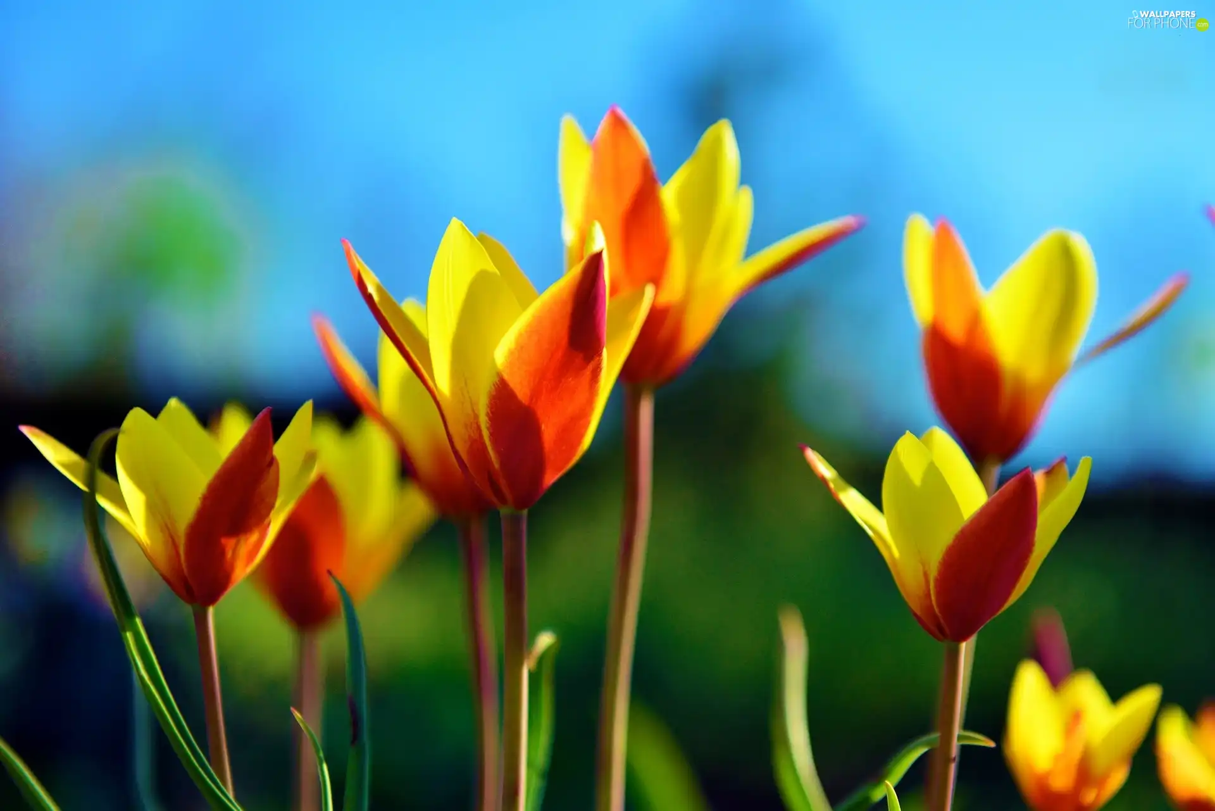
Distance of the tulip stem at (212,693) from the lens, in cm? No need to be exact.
32 cm
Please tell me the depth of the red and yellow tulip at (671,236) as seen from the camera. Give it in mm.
357 mm
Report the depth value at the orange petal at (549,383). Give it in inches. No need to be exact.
12 in
